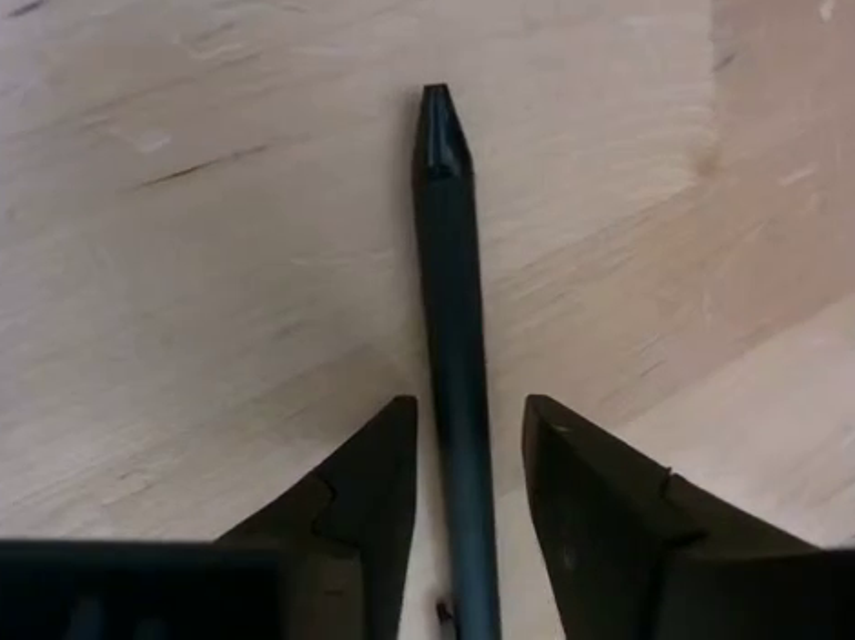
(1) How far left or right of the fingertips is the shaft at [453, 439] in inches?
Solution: Left by 0.1 inches.
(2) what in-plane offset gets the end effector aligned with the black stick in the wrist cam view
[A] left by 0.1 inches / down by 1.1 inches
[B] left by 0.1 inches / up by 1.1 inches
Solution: [B] left by 0.1 inches / up by 1.1 inches
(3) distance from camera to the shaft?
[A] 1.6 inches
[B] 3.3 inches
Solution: [B] 3.3 inches
